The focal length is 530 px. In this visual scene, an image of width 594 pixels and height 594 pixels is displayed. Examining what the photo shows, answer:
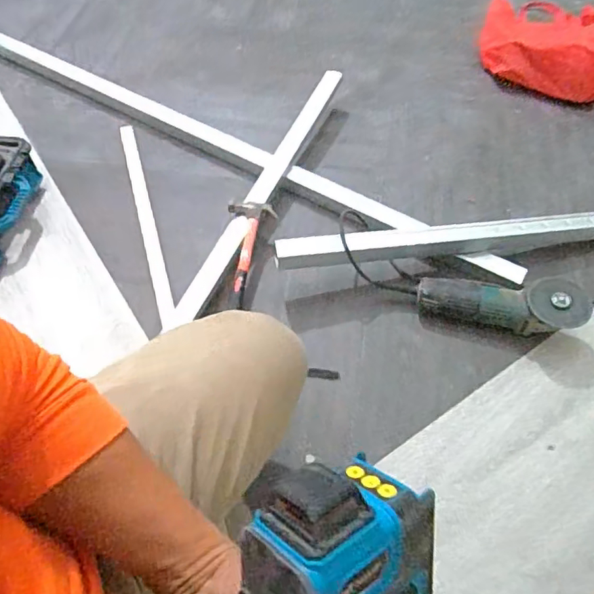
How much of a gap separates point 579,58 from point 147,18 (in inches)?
48.18

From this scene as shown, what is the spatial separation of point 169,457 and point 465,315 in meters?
0.563

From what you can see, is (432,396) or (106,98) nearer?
(432,396)

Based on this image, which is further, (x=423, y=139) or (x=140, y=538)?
(x=423, y=139)

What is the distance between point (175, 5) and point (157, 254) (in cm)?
89.3

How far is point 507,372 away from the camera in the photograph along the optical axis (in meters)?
0.867

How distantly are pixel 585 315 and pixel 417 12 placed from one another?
1048 mm

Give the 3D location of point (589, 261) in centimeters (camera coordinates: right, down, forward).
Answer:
(53.8, -6.5, 96.2)

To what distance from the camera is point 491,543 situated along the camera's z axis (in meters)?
0.725

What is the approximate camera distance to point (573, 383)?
2.782ft

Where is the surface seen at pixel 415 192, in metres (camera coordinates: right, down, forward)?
(0.245, -0.214, 1.084)

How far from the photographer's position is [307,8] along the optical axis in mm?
1509

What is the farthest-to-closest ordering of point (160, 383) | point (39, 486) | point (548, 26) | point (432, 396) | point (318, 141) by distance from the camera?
point (548, 26), point (318, 141), point (432, 396), point (160, 383), point (39, 486)

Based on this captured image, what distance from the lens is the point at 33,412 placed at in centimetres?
37.8

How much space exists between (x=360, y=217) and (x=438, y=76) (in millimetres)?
544

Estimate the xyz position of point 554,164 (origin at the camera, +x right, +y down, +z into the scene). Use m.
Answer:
(0.524, -0.268, 1.071)

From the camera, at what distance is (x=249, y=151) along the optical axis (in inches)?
44.15

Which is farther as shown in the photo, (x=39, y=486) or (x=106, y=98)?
(x=106, y=98)

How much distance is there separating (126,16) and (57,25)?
0.764 ft

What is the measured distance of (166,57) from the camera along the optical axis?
1.556m

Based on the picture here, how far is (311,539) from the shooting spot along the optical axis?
253mm

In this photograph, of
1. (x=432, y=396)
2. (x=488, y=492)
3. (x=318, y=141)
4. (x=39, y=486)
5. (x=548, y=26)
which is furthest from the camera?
(x=548, y=26)

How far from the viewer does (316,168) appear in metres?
1.118
